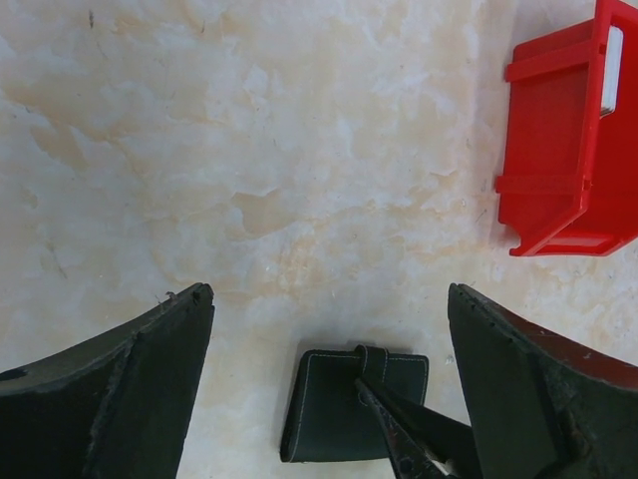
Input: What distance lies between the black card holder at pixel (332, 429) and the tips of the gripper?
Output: 17.6 centimetres
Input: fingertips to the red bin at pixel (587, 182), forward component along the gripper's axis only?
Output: 13.5 centimetres
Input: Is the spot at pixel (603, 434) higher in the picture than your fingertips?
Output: no
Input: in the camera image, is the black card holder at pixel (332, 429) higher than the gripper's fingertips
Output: no
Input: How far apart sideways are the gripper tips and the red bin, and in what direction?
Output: right 17.4 centimetres
